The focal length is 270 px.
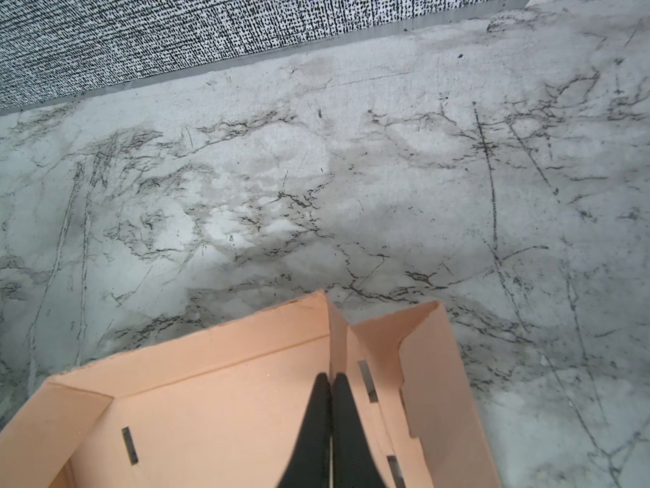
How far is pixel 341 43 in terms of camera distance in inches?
9.64

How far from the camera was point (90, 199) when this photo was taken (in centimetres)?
28.2

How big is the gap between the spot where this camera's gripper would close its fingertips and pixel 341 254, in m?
0.100

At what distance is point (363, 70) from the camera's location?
0.744ft

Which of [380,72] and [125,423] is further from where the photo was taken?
[380,72]

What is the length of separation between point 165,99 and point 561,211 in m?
0.359

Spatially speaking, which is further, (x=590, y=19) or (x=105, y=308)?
(x=105, y=308)

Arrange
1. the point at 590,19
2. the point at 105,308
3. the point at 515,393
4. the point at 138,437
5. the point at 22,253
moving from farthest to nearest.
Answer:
the point at 22,253 > the point at 105,308 > the point at 590,19 > the point at 138,437 > the point at 515,393

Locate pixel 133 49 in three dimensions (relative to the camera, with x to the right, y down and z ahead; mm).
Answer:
(-212, -201, 305)

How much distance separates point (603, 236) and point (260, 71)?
0.290m

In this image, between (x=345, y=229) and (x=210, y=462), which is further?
(x=345, y=229)

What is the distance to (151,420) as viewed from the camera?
0.158 metres

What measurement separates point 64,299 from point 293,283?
216mm

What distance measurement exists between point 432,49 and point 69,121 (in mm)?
407

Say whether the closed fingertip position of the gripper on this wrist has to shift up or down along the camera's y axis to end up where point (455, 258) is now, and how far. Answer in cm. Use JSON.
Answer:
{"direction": "up", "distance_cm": 4.0}

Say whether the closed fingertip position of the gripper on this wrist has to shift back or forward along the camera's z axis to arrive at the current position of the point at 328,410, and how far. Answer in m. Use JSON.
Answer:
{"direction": "back", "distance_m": 0.019}

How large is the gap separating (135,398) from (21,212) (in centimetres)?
28.1

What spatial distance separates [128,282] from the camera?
9.26 inches

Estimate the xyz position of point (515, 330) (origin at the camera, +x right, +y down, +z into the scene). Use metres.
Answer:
(0.104, 0.043, 0.145)

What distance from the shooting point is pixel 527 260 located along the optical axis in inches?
6.00

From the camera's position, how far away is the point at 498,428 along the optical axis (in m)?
0.136

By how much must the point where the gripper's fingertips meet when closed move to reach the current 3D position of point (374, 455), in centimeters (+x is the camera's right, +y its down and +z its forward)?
(1.9, 4.4, 3.3)

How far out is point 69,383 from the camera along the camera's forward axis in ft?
0.501

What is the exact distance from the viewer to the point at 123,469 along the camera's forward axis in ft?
0.520

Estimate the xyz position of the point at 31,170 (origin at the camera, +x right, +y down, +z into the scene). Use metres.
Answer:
(-0.334, -0.078, 0.322)

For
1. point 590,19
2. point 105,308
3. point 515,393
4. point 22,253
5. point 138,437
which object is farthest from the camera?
point 22,253

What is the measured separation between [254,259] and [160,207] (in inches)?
4.41
